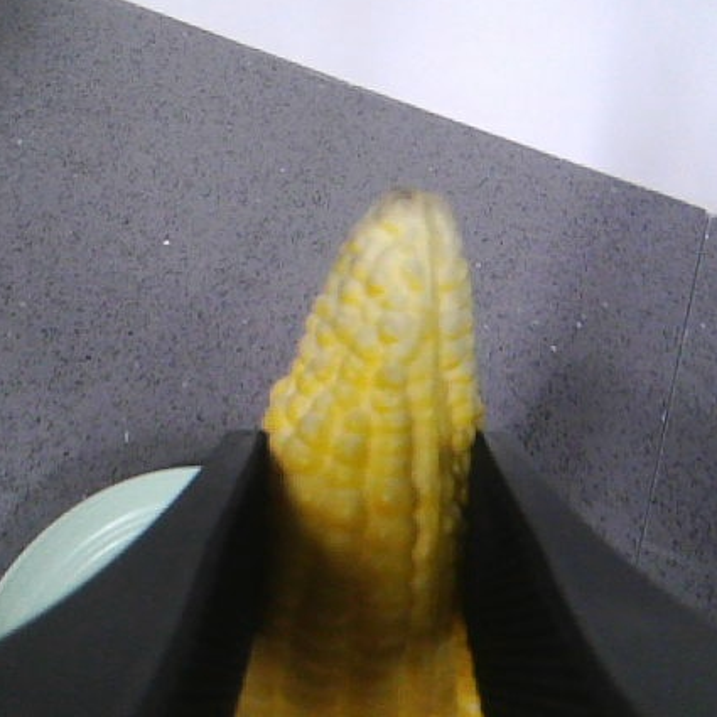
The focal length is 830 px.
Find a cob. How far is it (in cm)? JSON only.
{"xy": [377, 412], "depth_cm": 10.3}
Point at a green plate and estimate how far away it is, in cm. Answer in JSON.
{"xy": [95, 530], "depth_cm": 41.0}
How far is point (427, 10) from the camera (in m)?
0.542
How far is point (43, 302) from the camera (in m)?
0.499
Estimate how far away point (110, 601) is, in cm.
7.4
